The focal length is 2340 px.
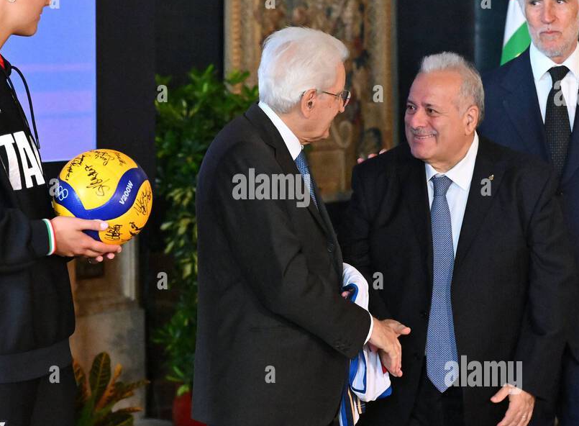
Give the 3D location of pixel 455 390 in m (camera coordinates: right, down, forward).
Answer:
(0.43, 0.45, 6.01)

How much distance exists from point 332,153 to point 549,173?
6.70 m

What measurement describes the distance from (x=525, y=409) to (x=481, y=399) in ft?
0.55

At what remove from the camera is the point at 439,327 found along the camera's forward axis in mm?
6069

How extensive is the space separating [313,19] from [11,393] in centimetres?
774

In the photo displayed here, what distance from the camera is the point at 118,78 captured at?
28.5 ft

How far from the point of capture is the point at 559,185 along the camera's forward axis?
22.7 feet

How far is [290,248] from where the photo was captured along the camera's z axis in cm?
539

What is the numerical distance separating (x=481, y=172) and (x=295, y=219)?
0.77 m

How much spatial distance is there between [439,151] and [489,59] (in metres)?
7.14

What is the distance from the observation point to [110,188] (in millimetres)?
5197

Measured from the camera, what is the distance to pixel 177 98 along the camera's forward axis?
10233mm

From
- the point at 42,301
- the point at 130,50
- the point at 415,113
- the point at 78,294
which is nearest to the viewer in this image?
the point at 42,301

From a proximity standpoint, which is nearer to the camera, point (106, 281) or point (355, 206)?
point (355, 206)

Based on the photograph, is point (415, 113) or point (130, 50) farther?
point (130, 50)

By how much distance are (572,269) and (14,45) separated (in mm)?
2552

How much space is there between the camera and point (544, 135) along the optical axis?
23.0ft

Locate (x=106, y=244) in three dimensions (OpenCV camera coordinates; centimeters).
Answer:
(-40, 7, 516)

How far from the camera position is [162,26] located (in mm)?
11413

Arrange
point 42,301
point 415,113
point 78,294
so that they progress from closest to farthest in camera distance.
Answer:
1. point 42,301
2. point 415,113
3. point 78,294

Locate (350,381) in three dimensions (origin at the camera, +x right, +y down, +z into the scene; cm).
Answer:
(15, 42, 587)

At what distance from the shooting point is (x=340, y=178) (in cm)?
1306

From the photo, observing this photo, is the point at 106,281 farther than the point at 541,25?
Yes
